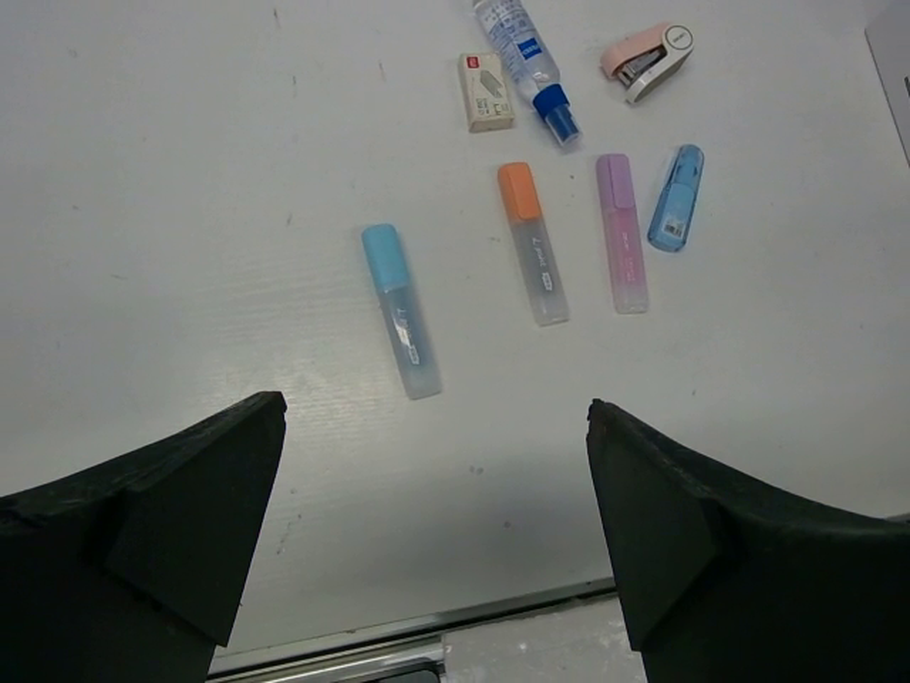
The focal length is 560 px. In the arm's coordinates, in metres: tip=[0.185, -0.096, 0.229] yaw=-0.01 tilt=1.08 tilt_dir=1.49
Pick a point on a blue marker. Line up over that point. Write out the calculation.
Blue marker: at (384, 249)
Where the gripper would land: (405, 438)
Error right in the picture ≈ -0.017 m
Error up in the picture ≈ 0.122 m
Picture right, in the arm's axes = (cos(yaw), sin(yaw)) = (cos(-0.01), sin(-0.01)) = (1.000, -0.010)
Picture up, in the arm's axes = (-sin(yaw), cos(yaw)) = (0.010, 1.000)
Move = error right × picture right + error up × picture up = -0.017 × (1.000, -0.010) + 0.122 × (0.010, 1.000) = (-0.016, 0.122) m
New position = tip + move = (0.185, -0.096) + (-0.016, 0.122) = (0.169, 0.026) m
Distance to move = √((-0.016)² + 0.122²) = 0.123 m
Lined up to begin with (within 0.02 m)? 0.123 ≥ 0.02, so no
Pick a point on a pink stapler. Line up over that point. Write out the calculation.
Pink stapler: at (651, 56)
Where the gripper would land: (405, 438)
Error right in the picture ≈ 0.175 m
Error up in the picture ≈ 0.281 m
Picture right, in the arm's axes = (cos(yaw), sin(yaw)) = (cos(-0.01), sin(-0.01)) = (1.000, -0.010)
Picture up, in the arm's axes = (-sin(yaw), cos(yaw)) = (0.010, 1.000)
Move = error right × picture right + error up × picture up = 0.175 × (1.000, -0.010) + 0.281 × (0.010, 1.000) = (0.178, 0.279) m
New position = tip + move = (0.185, -0.096) + (0.178, 0.279) = (0.363, 0.183) m
Distance to move = √(0.178² + 0.279²) = 0.331 m
Lined up to begin with (within 0.02 m)? 0.331 ≥ 0.02, so no
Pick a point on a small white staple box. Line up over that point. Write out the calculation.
Small white staple box: at (485, 88)
Where the gripper would land: (405, 438)
Error right in the picture ≈ 0.051 m
Error up in the picture ≈ 0.247 m
Picture right, in the arm's axes = (cos(yaw), sin(yaw)) = (cos(-0.01), sin(-0.01)) = (1.000, -0.010)
Picture up, in the arm's axes = (-sin(yaw), cos(yaw)) = (0.010, 1.000)
Move = error right × picture right + error up × picture up = 0.051 × (1.000, -0.010) + 0.247 × (0.010, 1.000) = (0.053, 0.246) m
New position = tip + move = (0.185, -0.096) + (0.053, 0.246) = (0.238, 0.150) m
Distance to move = √(0.053² + 0.246²) = 0.252 m
Lined up to begin with (within 0.02 m)? 0.252 ≥ 0.02, so no
